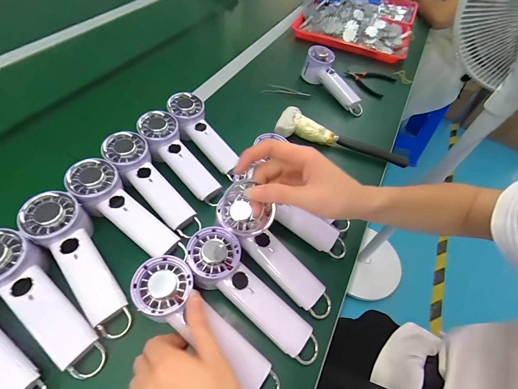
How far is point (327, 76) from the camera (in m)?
0.591
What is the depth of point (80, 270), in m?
0.308
